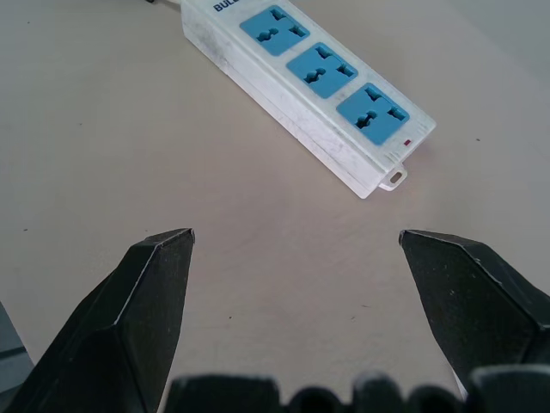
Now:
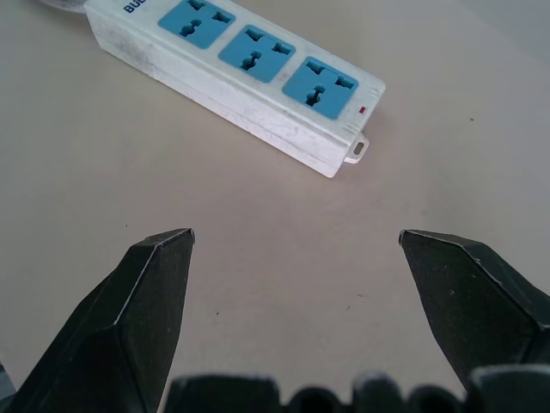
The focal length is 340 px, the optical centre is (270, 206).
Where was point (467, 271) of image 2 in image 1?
on the gripper
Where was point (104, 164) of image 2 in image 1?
[133, 179]
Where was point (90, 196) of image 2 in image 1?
[120, 210]
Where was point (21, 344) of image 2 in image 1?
hidden
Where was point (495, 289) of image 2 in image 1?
on the gripper
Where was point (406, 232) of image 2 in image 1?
on the gripper
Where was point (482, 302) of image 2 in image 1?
on the gripper
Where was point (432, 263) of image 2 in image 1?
on the gripper
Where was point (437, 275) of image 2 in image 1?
on the gripper
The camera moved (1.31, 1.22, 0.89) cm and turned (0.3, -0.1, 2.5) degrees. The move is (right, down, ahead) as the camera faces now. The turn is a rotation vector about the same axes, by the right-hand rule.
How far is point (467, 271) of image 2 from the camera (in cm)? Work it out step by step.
In image 1: it moves with the camera, so can't triangulate
Depth ≈ 7.3 cm
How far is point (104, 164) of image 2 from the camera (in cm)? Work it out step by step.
In image 1: (133, 179)
Lens distortion: small
Without the rotation = (133, 179) rotated by (-0.3, 0.1, -2.5) degrees = (133, 187)
Disparity in x = 133 − 104 = 29 px
Pixels from centre = 133 − 270 = -137 px
Depth = (focal length × move right − pixels from centre × move ahead) / disparity = (340 × 1.31 − (-137) × 0.89) / 29 = (445.4 − (-121.93)) / 29 = 567.33 / 29 = 19.6 cm
